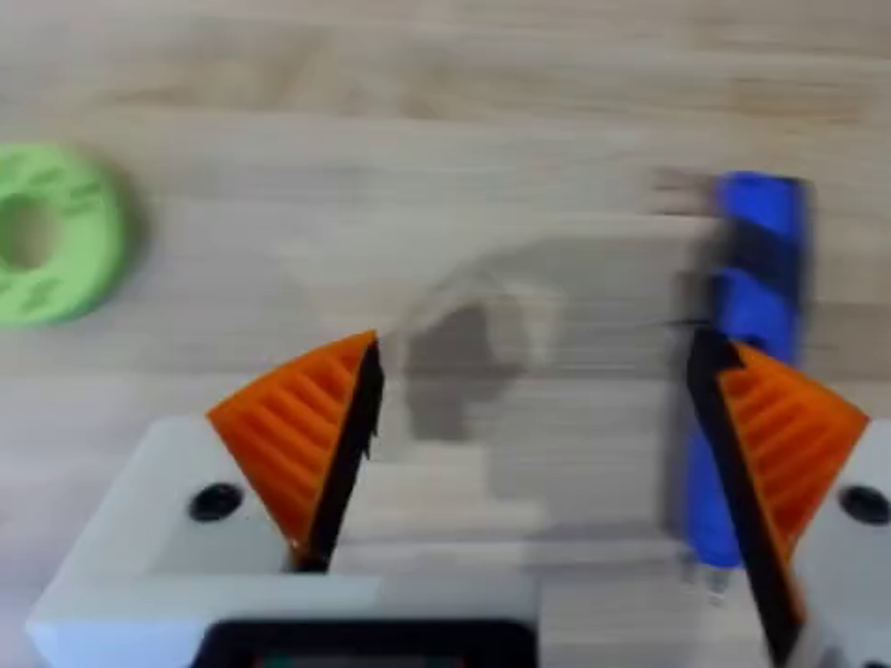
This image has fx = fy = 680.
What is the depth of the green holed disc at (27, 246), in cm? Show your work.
True size ~ 8.6 cm
Edge pixels: (27, 145), (27, 323)
Size in the image = 323 - 145 = 178 px
Distance = focal length * true size / size in the image = 680 * 8.6 / 178 = 32.9 cm
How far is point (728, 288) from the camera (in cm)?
34.2
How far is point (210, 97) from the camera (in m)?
0.351
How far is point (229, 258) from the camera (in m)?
0.353
